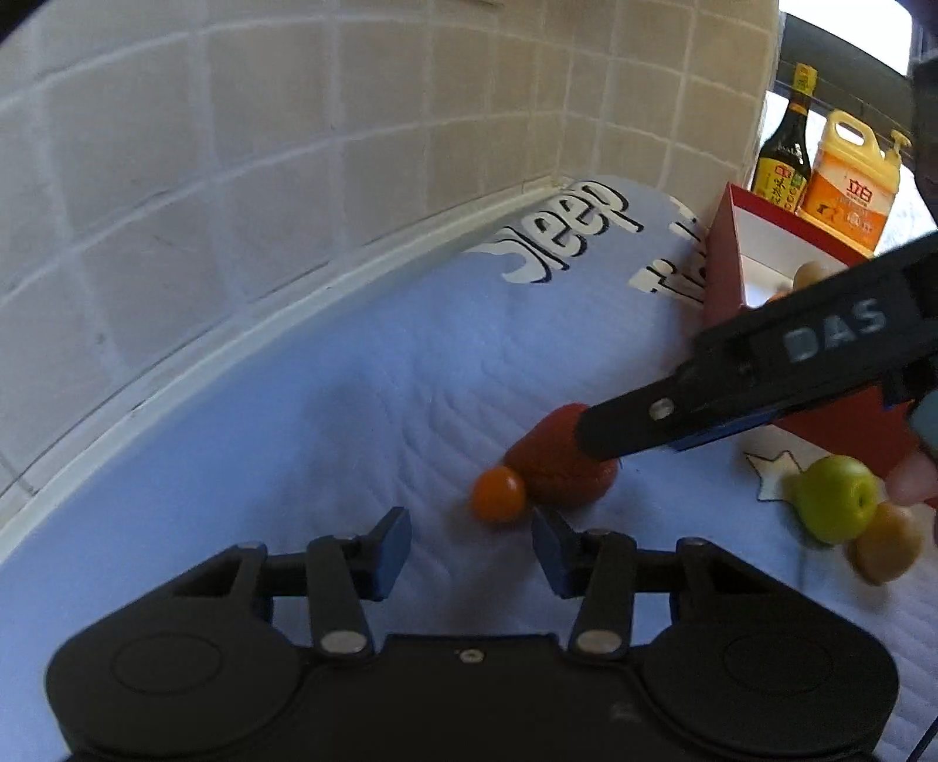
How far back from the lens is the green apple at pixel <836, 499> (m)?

0.150 meters

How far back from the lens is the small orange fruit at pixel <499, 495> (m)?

0.158 meters

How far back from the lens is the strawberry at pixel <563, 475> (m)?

0.158 meters

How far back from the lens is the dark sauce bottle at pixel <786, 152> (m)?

0.414 meters

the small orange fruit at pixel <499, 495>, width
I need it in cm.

2.2 centimeters

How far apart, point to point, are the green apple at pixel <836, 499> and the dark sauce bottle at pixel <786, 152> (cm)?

54.3 centimeters

